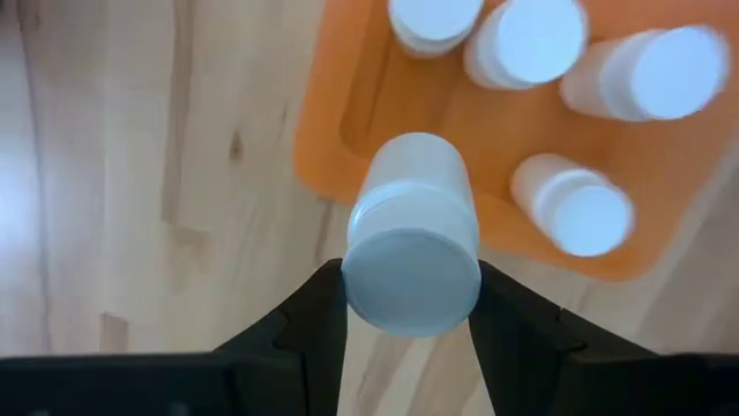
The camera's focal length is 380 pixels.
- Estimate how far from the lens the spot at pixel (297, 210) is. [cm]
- Its depth is about 27.4 cm.
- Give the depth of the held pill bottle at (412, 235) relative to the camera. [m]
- It's roughly 0.090 m from the lens.
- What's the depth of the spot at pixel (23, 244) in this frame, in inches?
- Somewhere near 11.7 in.
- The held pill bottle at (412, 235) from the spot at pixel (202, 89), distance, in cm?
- Approximately 22.4 cm.
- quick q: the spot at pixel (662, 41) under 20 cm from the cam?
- yes
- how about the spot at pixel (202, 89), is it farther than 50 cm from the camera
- no
